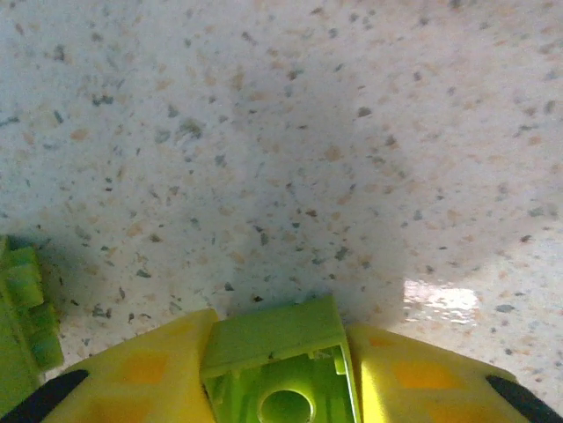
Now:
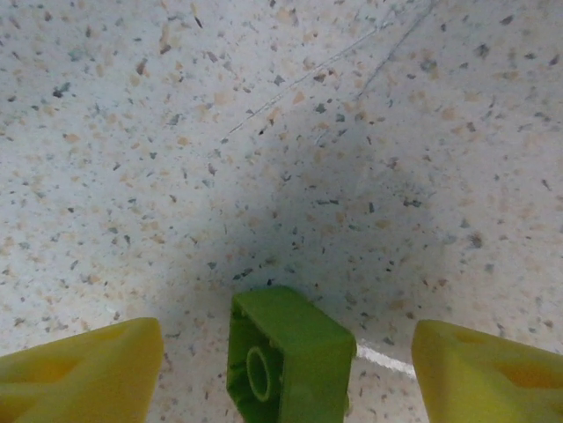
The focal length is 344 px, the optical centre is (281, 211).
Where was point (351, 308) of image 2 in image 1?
[87, 245]
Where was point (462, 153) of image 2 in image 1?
[134, 21]
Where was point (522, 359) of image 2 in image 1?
on the gripper
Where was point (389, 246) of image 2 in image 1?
[97, 160]
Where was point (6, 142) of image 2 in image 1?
out of view
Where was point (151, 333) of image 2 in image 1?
on the gripper
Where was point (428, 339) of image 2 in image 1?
on the gripper
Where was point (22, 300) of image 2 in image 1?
out of view
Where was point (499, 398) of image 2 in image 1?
on the gripper
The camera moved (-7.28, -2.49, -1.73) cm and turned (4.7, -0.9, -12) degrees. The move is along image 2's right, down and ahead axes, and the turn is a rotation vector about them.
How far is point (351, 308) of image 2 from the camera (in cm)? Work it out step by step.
Same point in image 1: (87, 245)
Lens distortion: small
Corrected for the turn = (87, 245) rotated by (-4.7, 0.9, 12) degrees = (87, 232)
Disparity in x = 87 - 351 = -264 px
Pixels from centre = 87 - 281 = -194 px
Depth = (focal length * move right - pixels from centre * move ahead) / disparity = (344 * (-7.28) - (-194) * (-1.73)) / (-264) = (-2504.32 - 335.62) / (-264) = -2839.94 / (-264) = 10.8 cm
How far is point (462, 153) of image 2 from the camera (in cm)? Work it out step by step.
Same point in image 1: (134, 21)
Lens distortion: small
Corrected for the turn = (134, 21) rotated by (-4.7, 0.9, 12) degrees = (184, 33)
Disparity in x = 184 - 462 = -278 px
Pixels from centre = 184 - 281 = -97 px
Depth = (focal length * move right - pixels from centre * move ahead) / disparity = (344 * (-7.28) - (-97) * (-1.73)) / (-278) = (-2504.32 - 167.81) / (-278) = -2672.13 / (-278) = 9.6 cm
